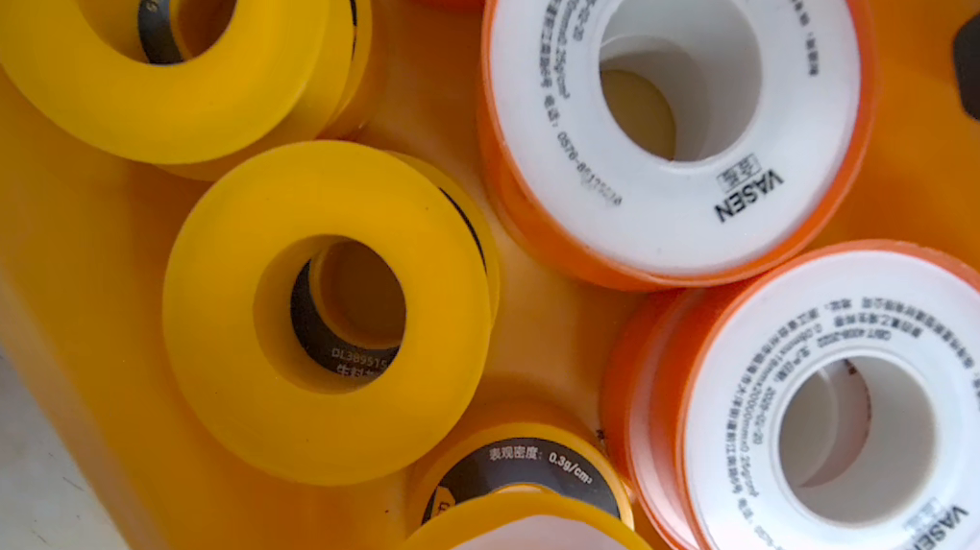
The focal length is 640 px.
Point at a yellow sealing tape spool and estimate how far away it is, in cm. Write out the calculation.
Pixel: (327, 428)
Endpoints: (285, 478), (368, 148)
Apparent size = √((368 − 285)² + (478 − 148)²) = 340 px
Physical size ≈ 5.7 cm
Depth = focal length × physical size ÷ apparent size = 640 × 5.7 ÷ 340 = 10.7 cm
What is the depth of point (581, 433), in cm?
15.6
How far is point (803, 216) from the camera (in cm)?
11.4
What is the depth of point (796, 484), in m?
0.142
